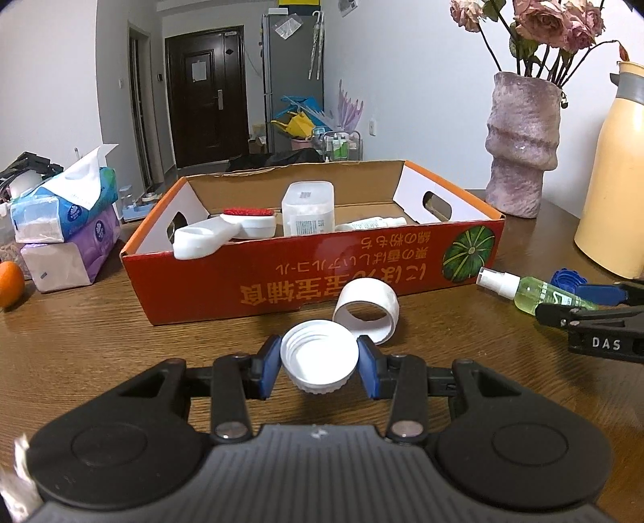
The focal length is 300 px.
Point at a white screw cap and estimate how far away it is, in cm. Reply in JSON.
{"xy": [319, 359], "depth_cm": 13.4}
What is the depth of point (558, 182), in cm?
54.6
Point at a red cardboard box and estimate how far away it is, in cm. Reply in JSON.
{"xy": [306, 274], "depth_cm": 22.7}
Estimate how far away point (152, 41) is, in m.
2.638
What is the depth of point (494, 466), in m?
0.042
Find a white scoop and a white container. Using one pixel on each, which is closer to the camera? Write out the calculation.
White scoop: at (201, 241), depth ~ 15.8 cm
White container: at (308, 207), depth ~ 22.8 cm
Comparison: 15.8 < 22.8
Closer to the camera: white scoop
